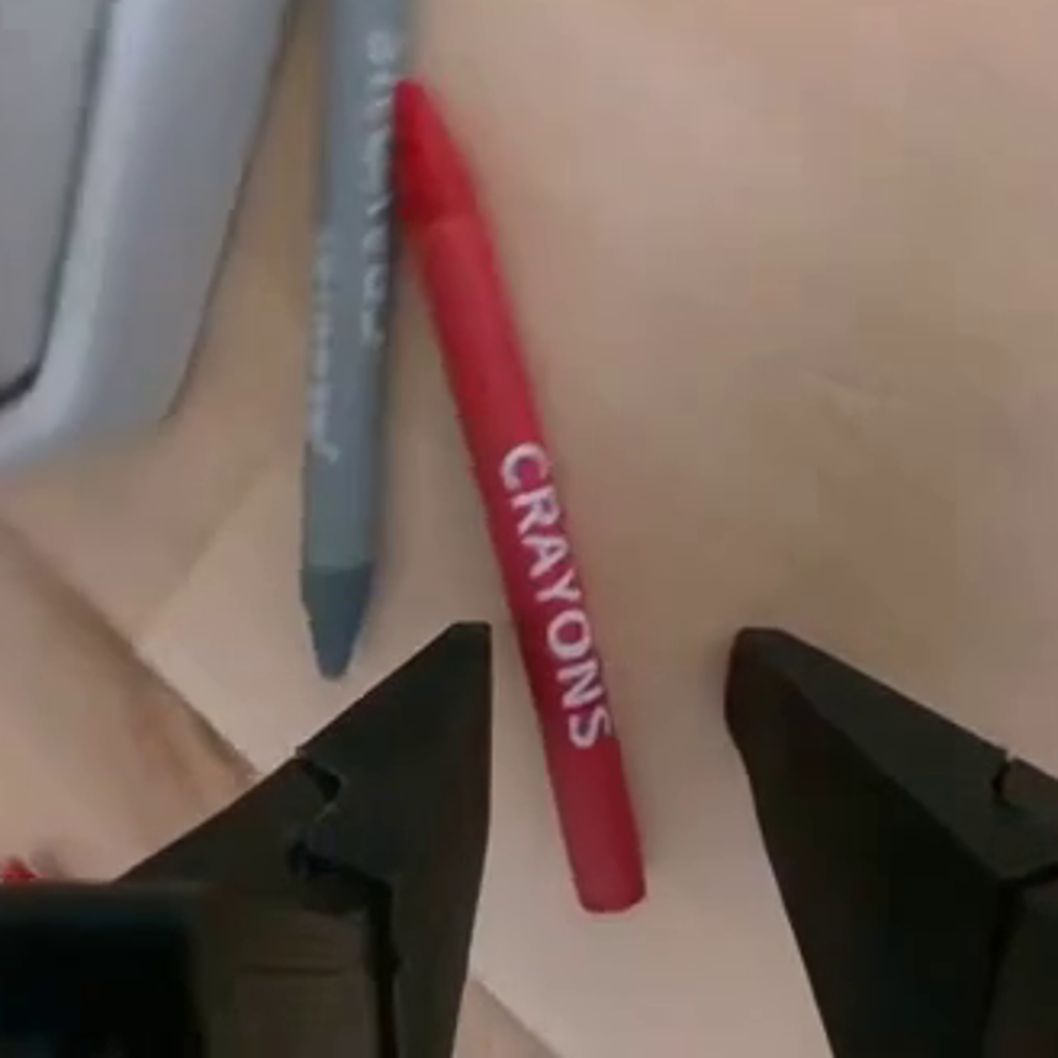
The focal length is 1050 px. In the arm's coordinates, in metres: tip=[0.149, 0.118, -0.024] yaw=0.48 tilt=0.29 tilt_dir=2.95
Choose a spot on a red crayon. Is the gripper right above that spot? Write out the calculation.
Red crayon: pixel (519, 557)
Where the gripper would land: (633, 660)
Offset right in the picture ≈ -0.009 m
Offset up in the picture ≈ 0.013 m
Picture right, in the arm's axes = (cos(yaw), sin(yaw)) = (cos(0.48), sin(0.48)) = (0.887, 0.462)
Picture up, in the arm's axes = (-sin(yaw), cos(yaw)) = (-0.462, 0.887)
Move = offset right × picture right + offset up × picture up = -0.009 × (0.887, 0.462) + 0.013 × (-0.462, 0.887) = (-0.014, 0.007) m
Goal = tip + move = (0.149, 0.118) + (-0.014, 0.007) = (0.135, 0.125) m
Length of the move = √((-0.014)² + 0.007²) = 0.016 m
Lined up (within 0.02 m)? 0.016 < 0.02, so yes
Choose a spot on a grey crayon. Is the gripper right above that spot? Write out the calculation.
Grey crayon: pixel (348, 319)
Where the gripper would land: (633, 660)
Offset right in the picture ≈ -0.026 m
Offset up in the picture ≈ 0.035 m
Picture right, in the arm's axes = (cos(yaw), sin(yaw)) = (cos(0.48), sin(0.48)) = (0.887, 0.462)
Picture up, in the arm's axes = (-sin(yaw), cos(yaw)) = (-0.462, 0.887)
Move = offset right × picture right + offset up × picture up = -0.026 × (0.887, 0.462) + 0.035 × (-0.462, 0.887) = (-0.039, 0.019) m
Goal = tip + move = (0.149, 0.118) + (-0.039, 0.019) = (0.110, 0.137) m
Length of the move = √((-0.039)² + 0.019²) = 0.043 m
Lined up (within 0.02 m)? 0.043 ≥ 0.02, so no
